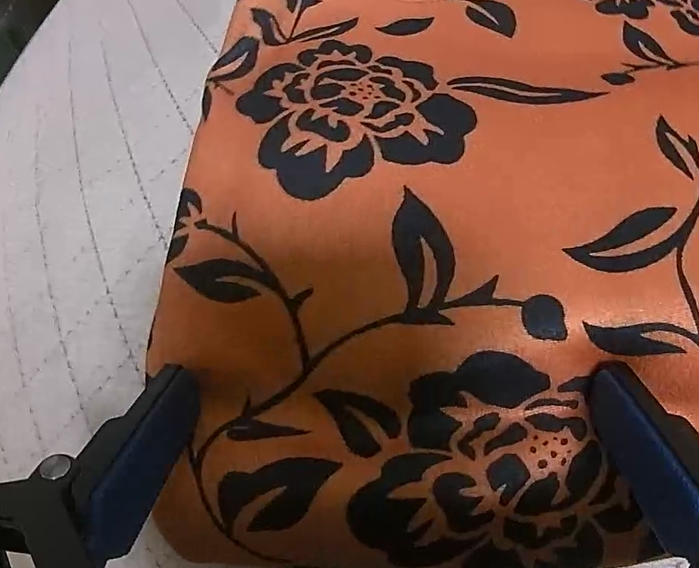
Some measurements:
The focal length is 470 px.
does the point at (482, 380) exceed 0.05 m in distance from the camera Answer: yes
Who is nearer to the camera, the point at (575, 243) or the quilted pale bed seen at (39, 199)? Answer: the point at (575, 243)
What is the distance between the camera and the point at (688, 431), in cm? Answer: about 6.8 cm
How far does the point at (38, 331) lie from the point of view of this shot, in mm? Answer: about 193 mm
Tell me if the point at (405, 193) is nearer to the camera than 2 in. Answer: no
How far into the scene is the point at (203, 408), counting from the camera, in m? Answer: about 0.117 m
